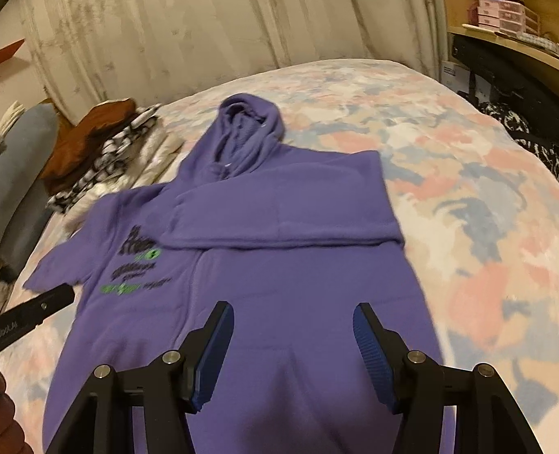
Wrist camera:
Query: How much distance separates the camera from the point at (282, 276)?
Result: 29.2 cm.
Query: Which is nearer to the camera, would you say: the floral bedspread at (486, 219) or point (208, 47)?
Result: The floral bedspread at (486, 219).
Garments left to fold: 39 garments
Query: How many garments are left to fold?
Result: There are 39 garments left to fold.
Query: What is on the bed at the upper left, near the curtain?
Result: It is a stack of folded cloths.
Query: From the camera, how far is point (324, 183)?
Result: 39.0 cm.
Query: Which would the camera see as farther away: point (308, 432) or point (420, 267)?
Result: Point (420, 267).
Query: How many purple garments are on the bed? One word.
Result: One
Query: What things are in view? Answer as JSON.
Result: ["purple garment", "patterned bedspread", "stack of folded cloths", "curtain", "black gripper fingers", "shelf"]
